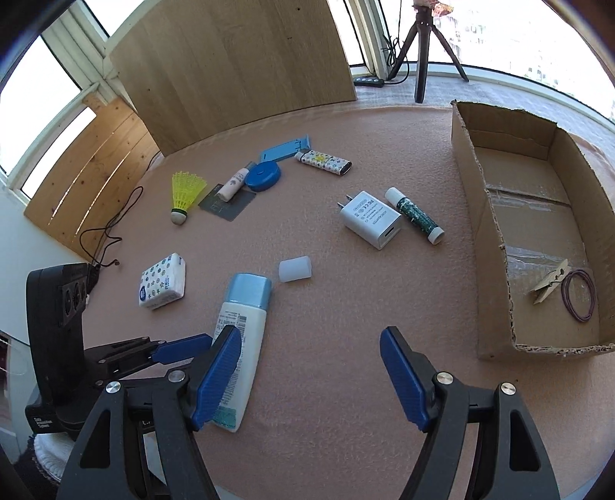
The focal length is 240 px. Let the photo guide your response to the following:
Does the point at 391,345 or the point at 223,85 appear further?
the point at 223,85

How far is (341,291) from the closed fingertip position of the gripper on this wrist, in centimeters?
8.0

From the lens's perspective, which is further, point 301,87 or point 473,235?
point 301,87

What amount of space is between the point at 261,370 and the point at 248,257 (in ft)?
0.400

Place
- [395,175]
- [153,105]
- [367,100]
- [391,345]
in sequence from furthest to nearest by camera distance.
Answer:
[153,105], [367,100], [395,175], [391,345]

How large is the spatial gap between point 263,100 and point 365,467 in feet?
1.861

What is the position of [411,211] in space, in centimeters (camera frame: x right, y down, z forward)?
(9.4, -5.0, 19.7)

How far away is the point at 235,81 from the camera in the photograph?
35.3 cm

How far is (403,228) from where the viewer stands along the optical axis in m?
0.209

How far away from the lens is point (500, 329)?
0.101 m

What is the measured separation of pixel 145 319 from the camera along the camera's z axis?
0.903 feet

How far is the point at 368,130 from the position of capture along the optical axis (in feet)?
0.956

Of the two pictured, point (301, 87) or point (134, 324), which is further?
point (301, 87)

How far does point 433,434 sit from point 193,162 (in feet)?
1.837

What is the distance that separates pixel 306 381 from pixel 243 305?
84 millimetres

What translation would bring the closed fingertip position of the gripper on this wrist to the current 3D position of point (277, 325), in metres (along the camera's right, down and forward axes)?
(-0.029, 0.016, 0.079)

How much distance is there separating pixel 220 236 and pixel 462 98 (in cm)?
47.4

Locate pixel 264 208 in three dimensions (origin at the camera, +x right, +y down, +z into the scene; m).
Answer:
(-0.055, -0.072, 0.283)

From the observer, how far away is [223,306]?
20.6cm

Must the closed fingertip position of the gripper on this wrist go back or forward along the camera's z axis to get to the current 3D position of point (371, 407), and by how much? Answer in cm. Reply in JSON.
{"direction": "forward", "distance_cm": 2.2}

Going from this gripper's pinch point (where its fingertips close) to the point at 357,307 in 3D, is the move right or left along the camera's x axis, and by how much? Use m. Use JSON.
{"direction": "right", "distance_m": 0.039}

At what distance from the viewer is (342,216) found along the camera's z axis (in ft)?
0.707

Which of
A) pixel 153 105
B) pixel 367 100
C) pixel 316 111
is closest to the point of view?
pixel 367 100

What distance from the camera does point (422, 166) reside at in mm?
233

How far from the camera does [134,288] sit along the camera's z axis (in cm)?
31.6

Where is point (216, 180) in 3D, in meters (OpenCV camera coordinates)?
(-0.155, -0.146, 0.359)

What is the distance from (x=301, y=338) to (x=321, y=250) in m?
0.084
